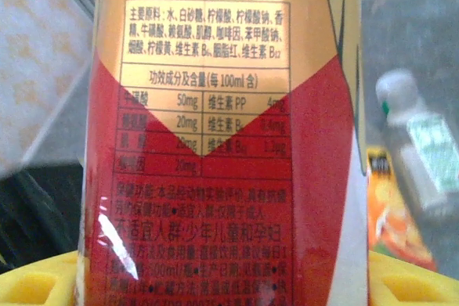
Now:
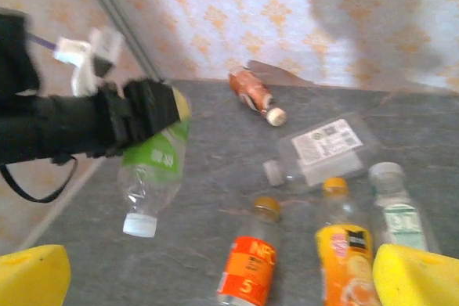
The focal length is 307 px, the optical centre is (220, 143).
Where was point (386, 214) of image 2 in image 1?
[408, 129]
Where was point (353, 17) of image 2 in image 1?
out of view
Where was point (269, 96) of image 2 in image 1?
hidden
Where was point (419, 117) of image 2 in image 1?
[418, 19]
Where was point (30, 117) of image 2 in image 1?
moved
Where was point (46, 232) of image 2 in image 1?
hidden
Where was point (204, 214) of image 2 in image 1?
hidden
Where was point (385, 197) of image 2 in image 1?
[400, 111]
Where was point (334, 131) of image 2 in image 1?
hidden
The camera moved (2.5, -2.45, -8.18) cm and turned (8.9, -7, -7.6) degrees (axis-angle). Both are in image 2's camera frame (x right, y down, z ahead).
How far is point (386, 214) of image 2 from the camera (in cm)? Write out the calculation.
Match in image 1: (408, 129)
Lens distortion: small
Corrected for the turn = (408, 129) rotated by (-8.9, 7, 7.6) degrees = (464, 208)
Parallax in x = 464 - 386 = 78 px
Pixels from centre = 464 - 220 = 244 px
Depth = (focal length * move right - pixels from centre * move ahead) / parallax = (307 * 2.5 - 244 * (-8.18)) / 78 = (767.5 - (-1995.92)) / 78 = 2763.42 / 78 = 35.4 cm
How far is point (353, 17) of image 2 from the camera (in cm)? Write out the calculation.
Match in image 1: out of view, so can't triangulate
Estimated depth ~ 48.7 cm
